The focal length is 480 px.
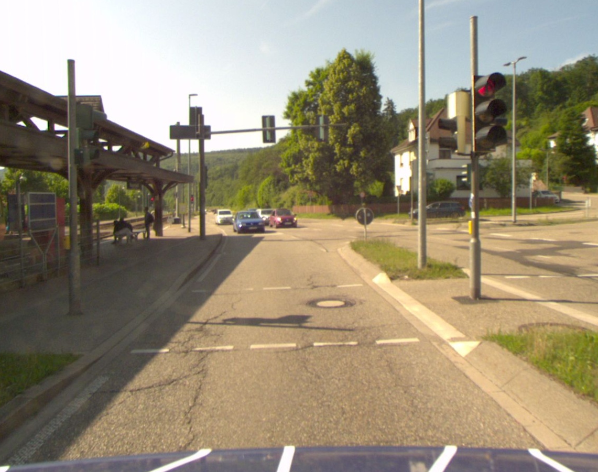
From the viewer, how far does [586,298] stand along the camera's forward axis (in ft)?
27.2

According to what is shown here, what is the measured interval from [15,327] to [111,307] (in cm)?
155

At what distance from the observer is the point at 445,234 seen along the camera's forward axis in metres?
25.3

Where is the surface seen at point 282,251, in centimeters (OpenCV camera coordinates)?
(-62, 54, 1762)

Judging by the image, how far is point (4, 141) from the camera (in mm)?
8766

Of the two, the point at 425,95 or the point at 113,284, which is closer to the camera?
the point at 425,95

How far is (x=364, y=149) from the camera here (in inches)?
1881

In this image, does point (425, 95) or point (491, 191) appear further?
point (491, 191)

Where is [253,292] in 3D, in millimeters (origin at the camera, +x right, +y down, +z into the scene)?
(-913, 1107, 9575)

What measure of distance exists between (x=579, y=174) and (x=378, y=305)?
74036mm

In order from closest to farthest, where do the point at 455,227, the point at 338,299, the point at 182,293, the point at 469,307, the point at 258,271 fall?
1. the point at 469,307
2. the point at 338,299
3. the point at 182,293
4. the point at 258,271
5. the point at 455,227

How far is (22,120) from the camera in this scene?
1271 cm

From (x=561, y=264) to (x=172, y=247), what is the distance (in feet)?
47.2

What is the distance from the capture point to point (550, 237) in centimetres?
2161

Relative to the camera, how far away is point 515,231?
1003 inches

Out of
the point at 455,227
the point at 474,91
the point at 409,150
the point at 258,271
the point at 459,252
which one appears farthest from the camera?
the point at 409,150

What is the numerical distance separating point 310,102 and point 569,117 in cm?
4400

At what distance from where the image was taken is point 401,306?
8140 mm

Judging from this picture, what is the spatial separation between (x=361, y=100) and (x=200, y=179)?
2866 centimetres

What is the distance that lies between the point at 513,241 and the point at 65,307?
17.4 meters

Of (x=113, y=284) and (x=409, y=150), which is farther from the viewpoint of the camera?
(x=409, y=150)

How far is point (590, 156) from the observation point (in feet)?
231

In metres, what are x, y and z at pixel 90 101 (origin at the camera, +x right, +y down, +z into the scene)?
(-9.59, -6.20, 21.44)
